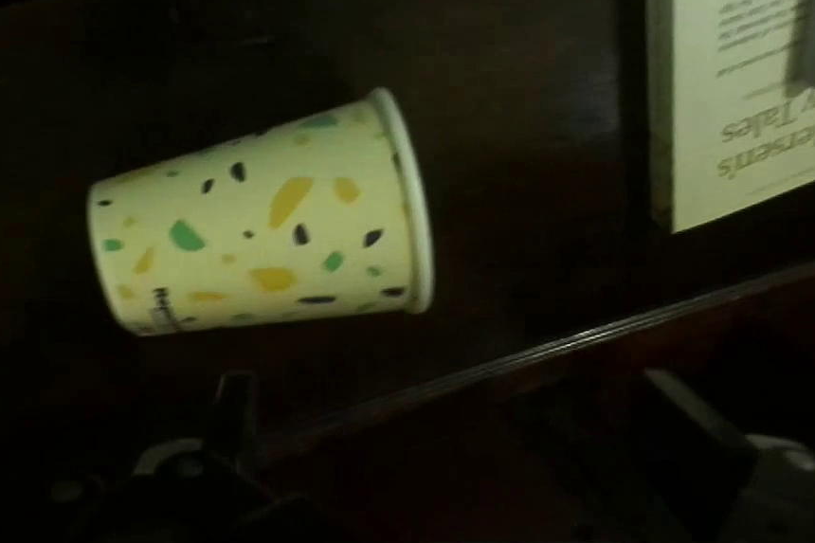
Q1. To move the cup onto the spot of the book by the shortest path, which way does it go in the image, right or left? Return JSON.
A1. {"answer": "right"}

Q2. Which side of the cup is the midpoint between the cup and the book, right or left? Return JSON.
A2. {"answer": "right"}

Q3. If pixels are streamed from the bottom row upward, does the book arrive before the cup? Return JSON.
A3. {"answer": "no"}

